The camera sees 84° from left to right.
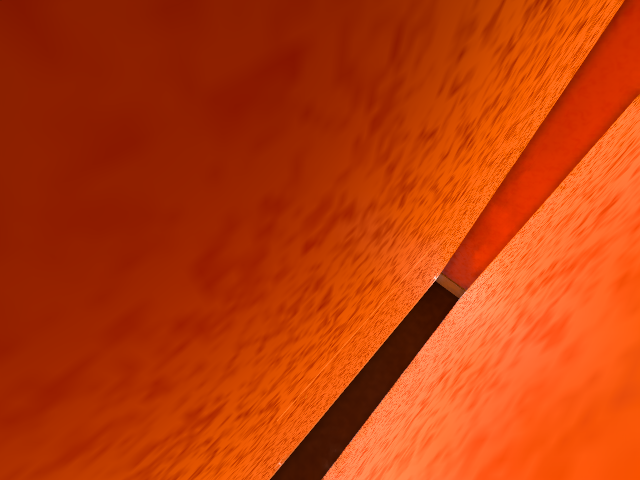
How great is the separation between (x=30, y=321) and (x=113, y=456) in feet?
0.651

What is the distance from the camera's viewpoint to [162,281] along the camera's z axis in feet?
0.647

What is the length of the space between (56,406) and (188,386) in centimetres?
12.9

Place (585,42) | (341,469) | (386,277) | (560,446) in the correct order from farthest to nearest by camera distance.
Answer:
1. (341,469)
2. (585,42)
3. (386,277)
4. (560,446)

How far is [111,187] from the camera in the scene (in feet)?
0.454

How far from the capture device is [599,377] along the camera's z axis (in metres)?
0.180

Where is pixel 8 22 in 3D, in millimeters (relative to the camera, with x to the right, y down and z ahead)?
(-77, -54, 89)

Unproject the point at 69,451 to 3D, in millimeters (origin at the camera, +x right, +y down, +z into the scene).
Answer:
(-161, 136, 229)

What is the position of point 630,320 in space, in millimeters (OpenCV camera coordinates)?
(167, 43, 192)

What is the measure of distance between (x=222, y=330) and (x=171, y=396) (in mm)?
70

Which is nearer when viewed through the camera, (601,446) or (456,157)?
(601,446)

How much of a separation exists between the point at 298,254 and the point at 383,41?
17.9cm

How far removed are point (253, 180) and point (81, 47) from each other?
0.355 feet

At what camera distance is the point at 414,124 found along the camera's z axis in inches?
13.70

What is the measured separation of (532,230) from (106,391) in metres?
1.218

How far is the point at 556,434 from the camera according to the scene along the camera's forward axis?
0.178 meters

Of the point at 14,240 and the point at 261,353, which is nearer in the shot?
the point at 14,240

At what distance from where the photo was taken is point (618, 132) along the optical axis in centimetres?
90.7

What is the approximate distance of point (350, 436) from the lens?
2.008m

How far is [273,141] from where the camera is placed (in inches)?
7.77

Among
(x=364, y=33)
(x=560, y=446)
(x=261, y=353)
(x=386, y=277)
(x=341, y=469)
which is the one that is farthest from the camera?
(x=341, y=469)

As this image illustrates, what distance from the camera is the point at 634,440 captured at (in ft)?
0.425

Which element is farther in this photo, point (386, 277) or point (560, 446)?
point (386, 277)
